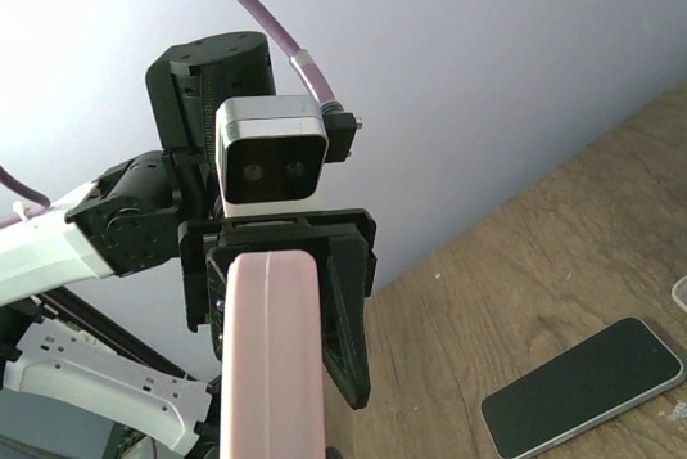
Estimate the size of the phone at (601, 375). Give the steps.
Physical size ≈ 14.5 cm
Edges: (490, 431), (664, 344)
Size in the image = √((664 − 490)² + (431 − 344)²) = 195 px
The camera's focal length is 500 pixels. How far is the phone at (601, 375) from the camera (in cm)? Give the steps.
Distance from the camera = focal length × physical size / size in the image = 500 × 14.5 / 195 = 37.2 cm
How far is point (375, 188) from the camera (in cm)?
69.8
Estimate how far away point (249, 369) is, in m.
0.062
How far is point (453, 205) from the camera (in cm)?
70.5
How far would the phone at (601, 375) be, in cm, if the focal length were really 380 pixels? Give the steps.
Distance from the camera = focal length × physical size / size in the image = 380 × 14.5 / 195 = 28.3 cm
